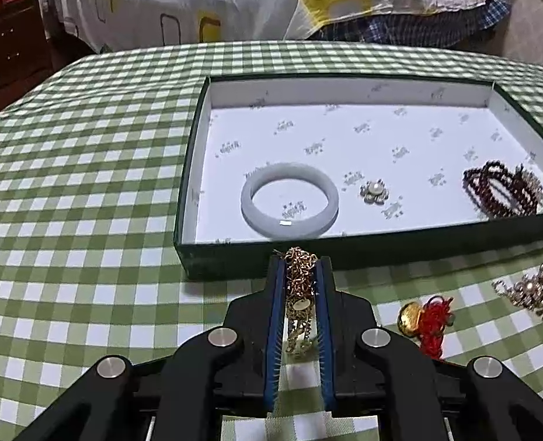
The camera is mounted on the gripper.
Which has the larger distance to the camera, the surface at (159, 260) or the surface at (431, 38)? the surface at (431, 38)
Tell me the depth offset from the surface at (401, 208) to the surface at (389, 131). 7.0 cm
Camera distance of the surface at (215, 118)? 34.4 cm
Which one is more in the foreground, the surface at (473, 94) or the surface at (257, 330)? the surface at (257, 330)
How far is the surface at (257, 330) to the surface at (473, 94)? 40.1 cm
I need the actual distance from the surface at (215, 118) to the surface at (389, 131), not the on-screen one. 17.1 cm
